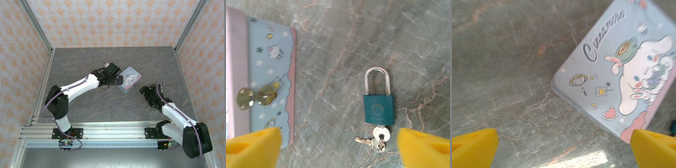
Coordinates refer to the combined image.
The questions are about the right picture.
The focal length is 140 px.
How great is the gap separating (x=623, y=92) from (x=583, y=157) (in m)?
0.13

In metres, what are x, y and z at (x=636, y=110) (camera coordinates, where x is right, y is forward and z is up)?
(0.091, 0.167, -0.032)

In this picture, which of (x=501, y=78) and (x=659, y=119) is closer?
(x=501, y=78)

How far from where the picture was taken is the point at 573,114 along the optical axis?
0.748ft

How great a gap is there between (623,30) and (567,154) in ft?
0.65

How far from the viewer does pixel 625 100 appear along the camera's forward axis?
166 mm

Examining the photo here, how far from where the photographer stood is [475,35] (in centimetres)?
20.9

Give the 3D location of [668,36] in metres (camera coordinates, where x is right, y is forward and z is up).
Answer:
(0.145, 0.187, 0.065)

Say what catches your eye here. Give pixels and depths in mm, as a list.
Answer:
- bench [574,158]: 222 mm

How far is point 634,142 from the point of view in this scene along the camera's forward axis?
9.1cm

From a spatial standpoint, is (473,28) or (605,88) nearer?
(605,88)

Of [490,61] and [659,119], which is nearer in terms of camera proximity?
[490,61]

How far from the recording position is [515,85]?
214mm

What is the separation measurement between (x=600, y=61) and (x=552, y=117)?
0.12 m

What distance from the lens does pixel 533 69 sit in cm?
22.2

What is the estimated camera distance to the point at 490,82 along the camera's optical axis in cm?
20.8

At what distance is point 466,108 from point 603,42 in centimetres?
21.0

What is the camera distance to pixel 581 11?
0.812 feet
